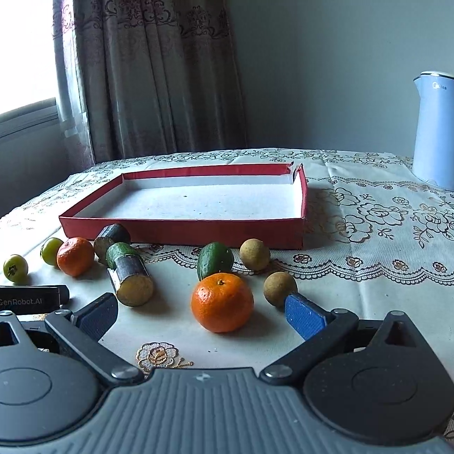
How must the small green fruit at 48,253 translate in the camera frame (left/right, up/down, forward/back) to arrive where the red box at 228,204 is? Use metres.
0.223 m right, 0.065 m up, 0.094 m forward.
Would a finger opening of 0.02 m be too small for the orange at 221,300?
Yes.
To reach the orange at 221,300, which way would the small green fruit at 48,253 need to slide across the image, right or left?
Right.
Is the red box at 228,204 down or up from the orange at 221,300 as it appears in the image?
Up.
